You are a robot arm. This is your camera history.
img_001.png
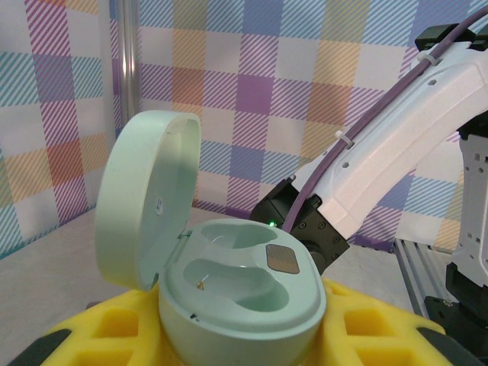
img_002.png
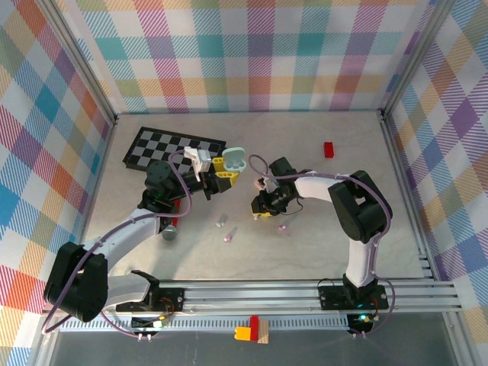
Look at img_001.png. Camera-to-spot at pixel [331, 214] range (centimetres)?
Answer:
Approximately 24.0 centimetres.
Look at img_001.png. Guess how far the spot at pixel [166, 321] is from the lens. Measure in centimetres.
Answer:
Roughly 6.2 centimetres.
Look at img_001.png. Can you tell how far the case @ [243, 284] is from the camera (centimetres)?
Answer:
Its depth is about 7.3 centimetres.
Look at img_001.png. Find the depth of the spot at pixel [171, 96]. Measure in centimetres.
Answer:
Estimated at 78.7 centimetres.
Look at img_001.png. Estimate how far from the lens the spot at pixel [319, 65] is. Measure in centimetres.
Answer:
Looks like 66.4 centimetres.
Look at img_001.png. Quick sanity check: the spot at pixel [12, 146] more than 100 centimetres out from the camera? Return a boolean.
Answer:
false
